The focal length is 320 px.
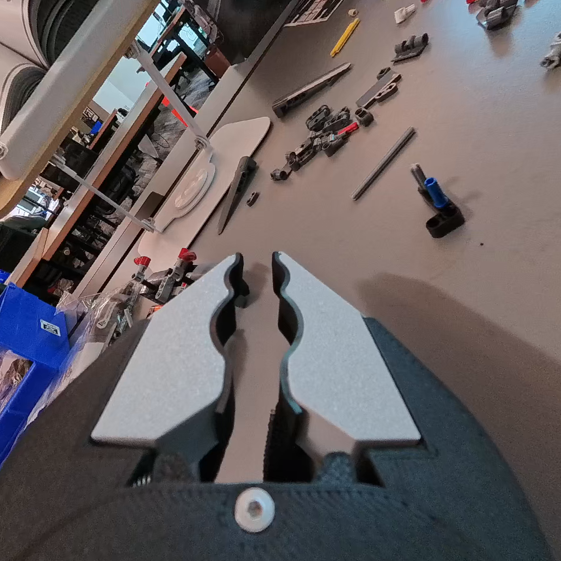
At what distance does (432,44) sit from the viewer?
0.24 m

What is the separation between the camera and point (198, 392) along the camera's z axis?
70mm

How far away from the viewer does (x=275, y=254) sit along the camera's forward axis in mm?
137

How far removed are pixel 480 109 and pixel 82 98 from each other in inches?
12.51

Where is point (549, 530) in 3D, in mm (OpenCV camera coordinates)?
(75, 71, 94)

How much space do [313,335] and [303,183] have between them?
201mm

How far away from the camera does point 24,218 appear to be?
3.04m

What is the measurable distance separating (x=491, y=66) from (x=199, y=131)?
330 mm

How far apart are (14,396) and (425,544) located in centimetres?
45.5

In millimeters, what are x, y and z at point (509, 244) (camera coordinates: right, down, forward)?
(93, -15, 141)

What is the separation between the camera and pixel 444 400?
7.3 centimetres

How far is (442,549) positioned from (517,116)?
19.4cm

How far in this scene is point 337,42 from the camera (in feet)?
1.13

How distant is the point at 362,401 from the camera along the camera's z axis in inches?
2.80

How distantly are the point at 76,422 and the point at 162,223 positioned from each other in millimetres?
407

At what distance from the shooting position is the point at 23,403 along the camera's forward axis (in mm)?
347

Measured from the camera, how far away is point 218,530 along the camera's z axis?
0.148ft

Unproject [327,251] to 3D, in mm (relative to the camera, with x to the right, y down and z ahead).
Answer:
(28, -18, 207)
